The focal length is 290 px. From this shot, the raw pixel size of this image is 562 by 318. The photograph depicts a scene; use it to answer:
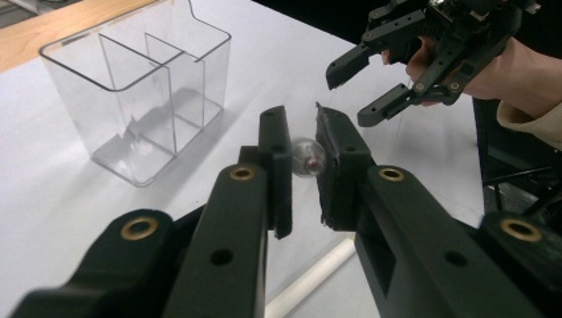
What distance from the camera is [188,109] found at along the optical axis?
243mm

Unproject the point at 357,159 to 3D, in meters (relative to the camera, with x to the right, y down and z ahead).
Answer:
(0.023, 0.000, 0.086)

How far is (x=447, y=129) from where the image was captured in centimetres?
38.6

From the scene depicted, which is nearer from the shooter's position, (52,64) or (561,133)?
(52,64)

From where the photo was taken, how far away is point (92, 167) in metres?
0.240

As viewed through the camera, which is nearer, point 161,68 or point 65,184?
point 161,68

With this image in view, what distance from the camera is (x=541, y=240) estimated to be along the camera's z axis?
0.200ft

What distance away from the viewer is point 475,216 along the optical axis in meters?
0.298

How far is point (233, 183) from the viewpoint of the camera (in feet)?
0.249

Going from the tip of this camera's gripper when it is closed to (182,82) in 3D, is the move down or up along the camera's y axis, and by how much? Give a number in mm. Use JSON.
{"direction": "up", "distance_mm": 52}

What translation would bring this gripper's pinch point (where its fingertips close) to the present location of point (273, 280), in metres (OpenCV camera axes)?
(-0.010, 0.095, 0.106)

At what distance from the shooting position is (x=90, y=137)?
0.213m

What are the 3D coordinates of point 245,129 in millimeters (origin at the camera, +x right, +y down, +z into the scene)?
(-37, -32, 304)

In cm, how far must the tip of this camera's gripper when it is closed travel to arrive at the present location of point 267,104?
23.8

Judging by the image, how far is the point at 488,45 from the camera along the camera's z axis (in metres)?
0.202

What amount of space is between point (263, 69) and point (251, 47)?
0.053 metres

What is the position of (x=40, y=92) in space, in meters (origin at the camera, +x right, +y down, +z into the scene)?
(-0.234, -0.065, 0.278)

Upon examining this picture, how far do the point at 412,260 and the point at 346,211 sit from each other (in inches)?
1.46

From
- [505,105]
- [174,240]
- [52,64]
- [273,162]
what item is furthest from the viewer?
[505,105]

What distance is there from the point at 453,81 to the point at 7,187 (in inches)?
13.33

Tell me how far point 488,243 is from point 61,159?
28.9 centimetres

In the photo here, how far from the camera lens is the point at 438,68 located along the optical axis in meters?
0.207

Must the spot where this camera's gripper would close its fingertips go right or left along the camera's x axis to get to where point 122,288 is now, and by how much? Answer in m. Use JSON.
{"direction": "left", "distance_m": 0.031}

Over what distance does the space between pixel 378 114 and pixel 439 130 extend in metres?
0.216

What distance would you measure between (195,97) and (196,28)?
6.8cm

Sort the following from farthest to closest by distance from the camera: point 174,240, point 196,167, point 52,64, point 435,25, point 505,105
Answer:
point 505,105, point 196,167, point 435,25, point 52,64, point 174,240

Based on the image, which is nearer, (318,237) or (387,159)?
(318,237)
